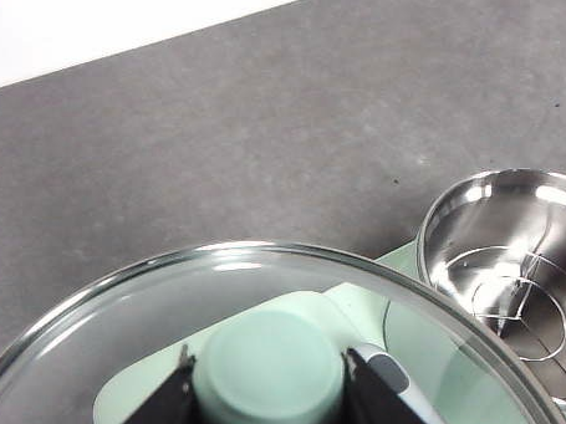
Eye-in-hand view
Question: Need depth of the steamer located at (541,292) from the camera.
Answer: 386 mm

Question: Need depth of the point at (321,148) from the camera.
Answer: 553 mm

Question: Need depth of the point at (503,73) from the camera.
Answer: 645 mm

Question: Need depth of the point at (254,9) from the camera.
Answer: 680 mm

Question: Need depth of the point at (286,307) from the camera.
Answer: 190 mm

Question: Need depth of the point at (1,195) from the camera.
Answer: 486 mm

